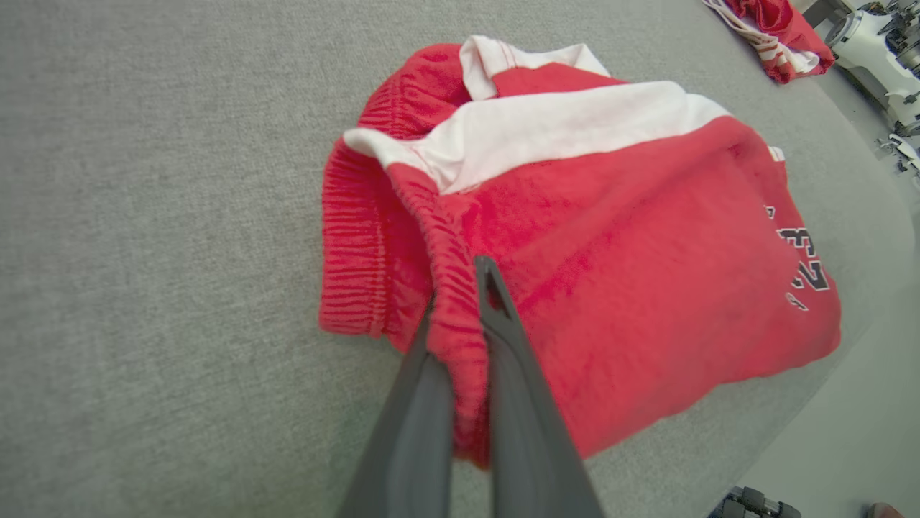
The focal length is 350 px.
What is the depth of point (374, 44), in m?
0.17
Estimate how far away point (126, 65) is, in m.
0.13
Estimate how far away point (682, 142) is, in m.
0.14
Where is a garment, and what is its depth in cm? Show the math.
Location: (548, 166)
Opposite edges: (467, 40), (633, 433)
Size in the image = sqrt((633 - 467)^2 + (433 - 40)^2) = 427 px
Actual size ≈ 15.3 cm
Distance = focal length * actual size / size in the image = 350 * 15.3 / 427 = 12.5 cm
